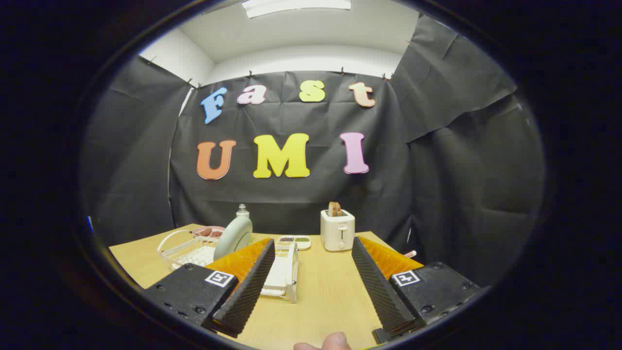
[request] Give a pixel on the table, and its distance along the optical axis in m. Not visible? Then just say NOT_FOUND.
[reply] (320,292), 0.287m
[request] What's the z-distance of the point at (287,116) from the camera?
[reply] Approx. 0.961m
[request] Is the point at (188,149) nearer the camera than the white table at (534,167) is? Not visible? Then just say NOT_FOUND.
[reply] NOT_FOUND
